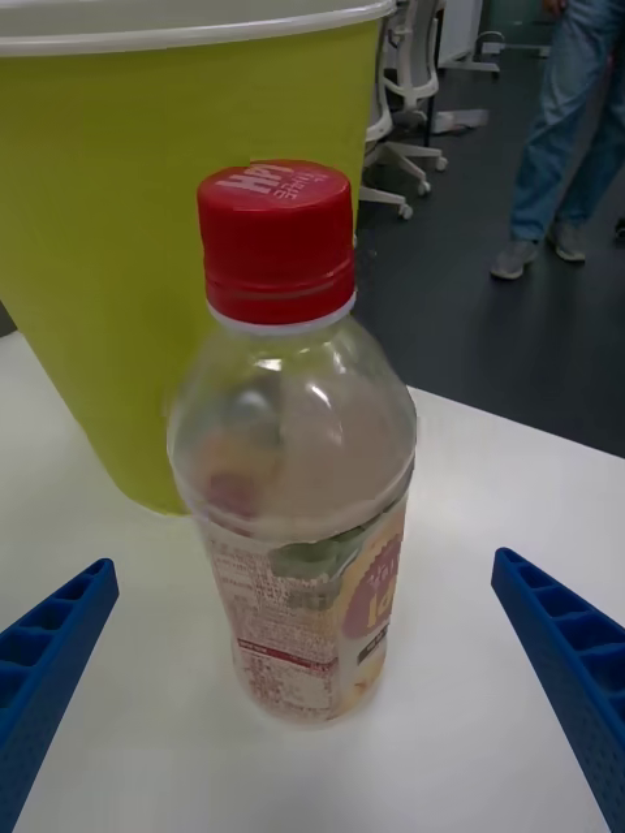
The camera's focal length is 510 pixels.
- What's smaller in real life, the bottle located at (293, 452) or the red cap located at (276, 244)?
- The red cap.
- To get the bottle located at (293, 452) to the red cap located at (276, 244), which way does it have to go in the frame: down or up?
- Up.
